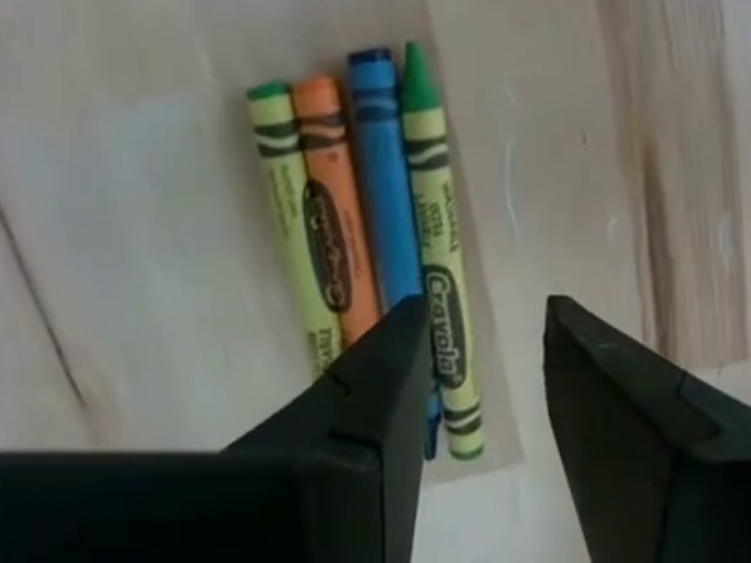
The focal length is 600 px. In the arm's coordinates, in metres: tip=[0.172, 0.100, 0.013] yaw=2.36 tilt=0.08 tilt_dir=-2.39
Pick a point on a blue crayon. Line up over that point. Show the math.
Blue crayon: at (385, 188)
Spot straight below the gripper: (487, 283)
Offset right in the picture ≈ -0.021 m
Offset up in the picture ≈ 0.023 m
Picture right, in the arm's axes = (cos(yaw), sin(yaw)) = (cos(2.36), sin(2.36)) = (-0.710, 0.704)
Picture up, in the arm's axes = (-sin(yaw), cos(yaw)) = (-0.704, -0.710)
Move = offset right × picture right + offset up × picture up = -0.021 × (-0.710, 0.704) + 0.023 × (-0.704, -0.710) = (-0.001, -0.031) m
Goal = tip + move = (0.172, 0.100) + (-0.001, -0.031) = (0.171, 0.069) m
Distance to move = √((-0.001)² + (-0.031)²) = 0.031 m
Already lined up (within 0.02 m)? 0.031 ≥ 0.02, so no
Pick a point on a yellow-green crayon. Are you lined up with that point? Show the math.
Yellow-green crayon: at (427, 142)
Spot straight below the gripper: (487, 283)
Offset right in the picture ≈ -0.013 m
Offset up in the picture ≈ 0.031 m
Picture right, in the arm's axes = (cos(yaw), sin(yaw)) = (cos(2.36), sin(2.36)) = (-0.710, 0.704)
Picture up, in the arm's axes = (-sin(yaw), cos(yaw)) = (-0.704, -0.710)
Move = offset right × picture right + offset up × picture up = -0.013 × (-0.710, 0.704) + 0.031 × (-0.704, -0.710) = (-0.013, -0.031) m
Goal = tip + move = (0.172, 0.100) + (-0.013, -0.031) = (0.159, 0.069) m
Distance to move = √((-0.013)² + (-0.031)²) = 0.034 m
Lined up (within 0.02 m)? 0.034 ≥ 0.02, so no
